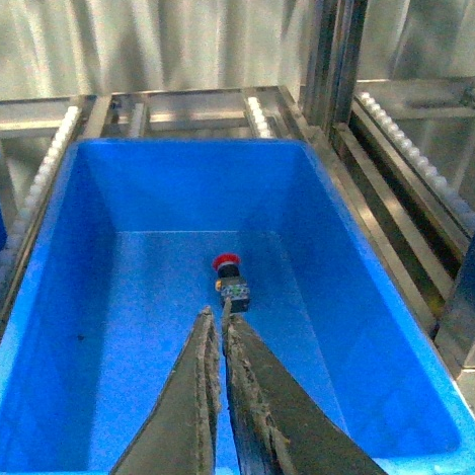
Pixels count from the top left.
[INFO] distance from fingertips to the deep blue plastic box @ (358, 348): 35.3cm
